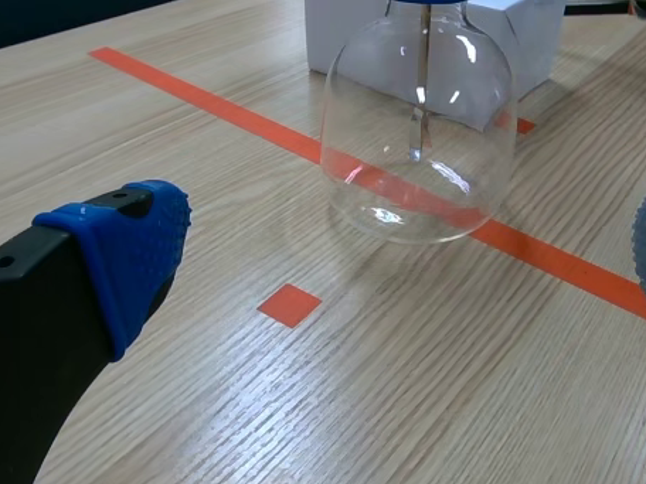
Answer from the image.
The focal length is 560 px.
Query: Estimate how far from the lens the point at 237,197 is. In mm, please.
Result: about 303 mm
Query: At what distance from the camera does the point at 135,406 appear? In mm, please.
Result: about 206 mm
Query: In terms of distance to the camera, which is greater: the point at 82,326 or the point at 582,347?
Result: the point at 582,347
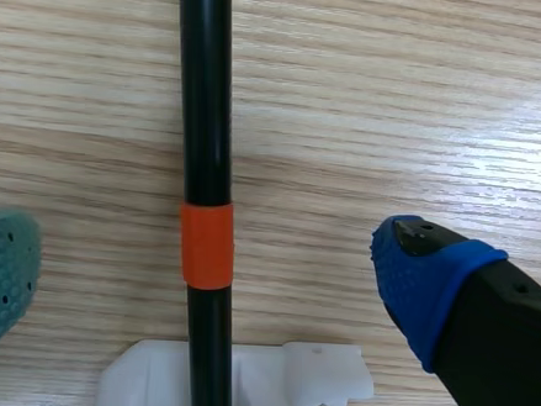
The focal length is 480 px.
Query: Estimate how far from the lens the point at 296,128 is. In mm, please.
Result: about 140 mm
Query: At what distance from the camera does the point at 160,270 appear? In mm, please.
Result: about 151 mm
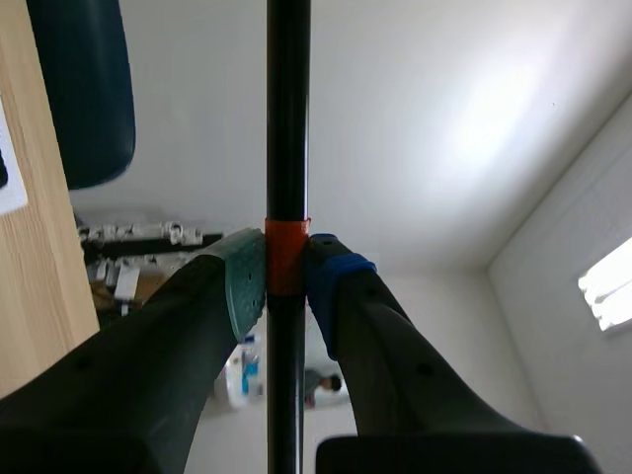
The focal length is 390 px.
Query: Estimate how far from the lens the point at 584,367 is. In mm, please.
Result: about 2164 mm
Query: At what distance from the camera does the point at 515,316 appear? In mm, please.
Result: about 2699 mm
